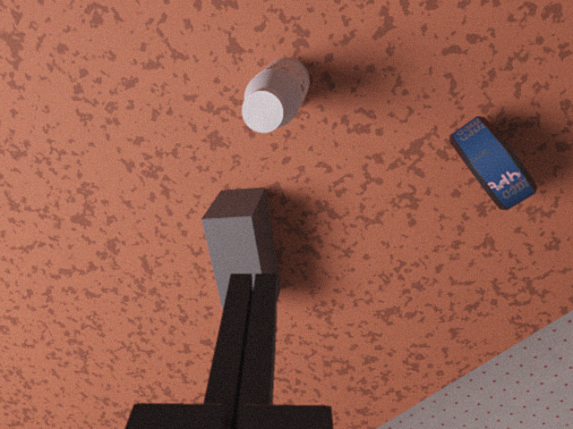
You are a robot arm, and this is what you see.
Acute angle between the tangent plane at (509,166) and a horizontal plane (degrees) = 11
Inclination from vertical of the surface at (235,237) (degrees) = 90
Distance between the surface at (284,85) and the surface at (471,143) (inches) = 6.5
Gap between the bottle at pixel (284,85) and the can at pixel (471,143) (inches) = 5.3
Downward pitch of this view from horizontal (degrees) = 63
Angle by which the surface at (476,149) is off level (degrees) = 47
